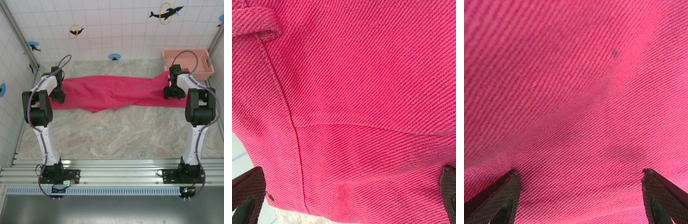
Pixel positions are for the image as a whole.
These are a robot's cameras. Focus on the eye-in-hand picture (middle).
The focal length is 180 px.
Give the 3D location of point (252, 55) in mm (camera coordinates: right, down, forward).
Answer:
(-47, -29, 96)

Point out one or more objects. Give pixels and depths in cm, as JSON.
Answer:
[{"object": "pants", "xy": [378, 93], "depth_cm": 8.6}]

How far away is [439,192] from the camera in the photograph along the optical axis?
93 millimetres

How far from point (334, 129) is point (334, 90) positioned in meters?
0.022

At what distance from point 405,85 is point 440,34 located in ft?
0.079

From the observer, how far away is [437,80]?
0.076m

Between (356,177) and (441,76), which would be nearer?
(441,76)

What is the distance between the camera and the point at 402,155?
8.8 cm

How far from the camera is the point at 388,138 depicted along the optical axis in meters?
0.089

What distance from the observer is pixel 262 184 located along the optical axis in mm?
94

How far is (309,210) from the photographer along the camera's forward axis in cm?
12.5

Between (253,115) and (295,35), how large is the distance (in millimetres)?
55

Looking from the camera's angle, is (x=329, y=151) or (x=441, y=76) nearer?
(x=441, y=76)

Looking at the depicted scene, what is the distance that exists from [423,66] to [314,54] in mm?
52

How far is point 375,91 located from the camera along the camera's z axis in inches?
3.39

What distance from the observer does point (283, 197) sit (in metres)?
0.130

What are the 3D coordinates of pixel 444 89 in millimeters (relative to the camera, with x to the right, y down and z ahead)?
(42, -10, 75)

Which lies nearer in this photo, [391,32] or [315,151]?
[391,32]
